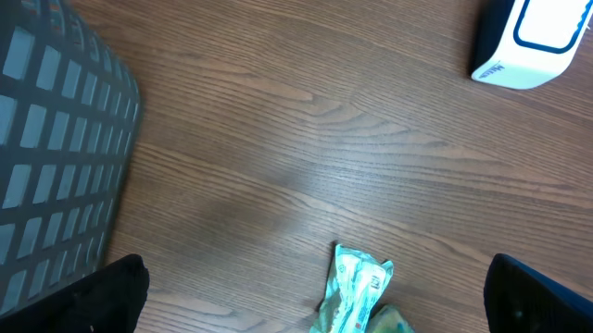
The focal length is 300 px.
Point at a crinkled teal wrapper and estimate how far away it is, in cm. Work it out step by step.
Position in the image: (357, 281)
Edge pixels: (326, 288), (375, 303)
Apparent span = √((375 − 326)² + (303 − 288)²) = 51 px
Real span ≈ 6.0 cm
Depth = focal length × real span ÷ apparent span = 300 × 6.0 ÷ 51 = 35.3 cm
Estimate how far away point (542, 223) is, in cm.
39.9
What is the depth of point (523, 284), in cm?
7.9
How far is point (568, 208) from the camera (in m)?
0.402
